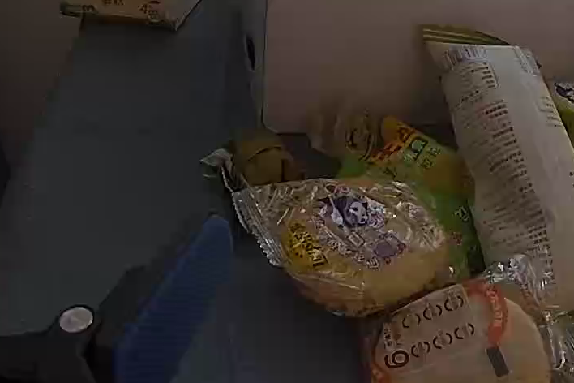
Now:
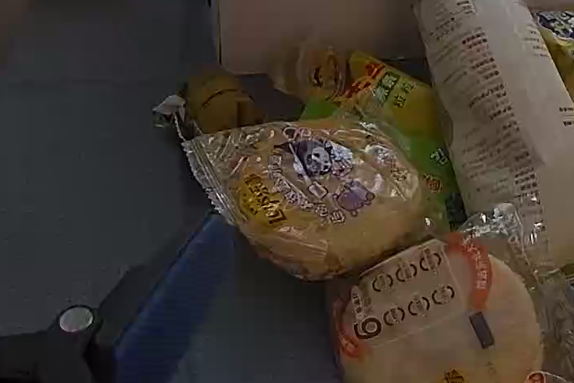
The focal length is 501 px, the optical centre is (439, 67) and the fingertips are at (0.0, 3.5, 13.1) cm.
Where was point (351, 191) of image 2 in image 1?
[385, 241]
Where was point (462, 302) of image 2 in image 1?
[480, 337]
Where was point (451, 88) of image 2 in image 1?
[474, 153]
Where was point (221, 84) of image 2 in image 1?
[266, 142]
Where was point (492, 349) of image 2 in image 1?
[506, 378]
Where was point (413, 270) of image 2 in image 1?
[438, 310]
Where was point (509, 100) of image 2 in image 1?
[526, 165]
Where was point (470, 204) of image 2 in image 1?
[489, 255]
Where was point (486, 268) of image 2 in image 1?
[502, 309]
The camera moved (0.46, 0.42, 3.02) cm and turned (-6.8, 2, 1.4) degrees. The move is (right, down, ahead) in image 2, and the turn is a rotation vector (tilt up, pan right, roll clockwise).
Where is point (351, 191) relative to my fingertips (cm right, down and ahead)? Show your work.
Match in image 1: (385, 241)
Lens distortion: small
Without the rotation = (385, 241) rotated by (6.8, -2, -1.4) degrees = (373, 179)
Disparity in x = 373 - 351 = 22 px
Pixels from centre = 373 - 439 = -66 px
Depth = (focal length * move right - pixels from centre * move ahead) / disparity = (501 * 0.46 - (-66) * 3.02) / 22 = (230.46 - (-199.32)) / 22 = 429.78 / 22 = 19.5 cm
Right of the camera ~ -3.6 cm
Down from the camera ~ 5.0 cm
From the fingertips = (right, down, depth) - fingertips = (-3.6, 5.0, 19.5) - (0.0, 3.5, 13.1) = (-3.6, 1.5, 6.4) cm
If I closed now, would that point be between the fingertips? no
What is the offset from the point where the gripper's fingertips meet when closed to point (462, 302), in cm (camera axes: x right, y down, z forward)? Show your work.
Match in image 1: (480, 337)
Lens distortion: too large to triangulate
Estimated depth ~ 15.9 cm
Right of the camera ~ 0.8 cm
Down from the camera ~ 8.1 cm
From the fingertips = (right, down, depth) - fingertips = (0.8, 8.1, 15.9) - (0.0, 3.5, 13.1) = (0.8, 4.6, 2.8) cm
If I closed now, would that point be between the fingertips? no
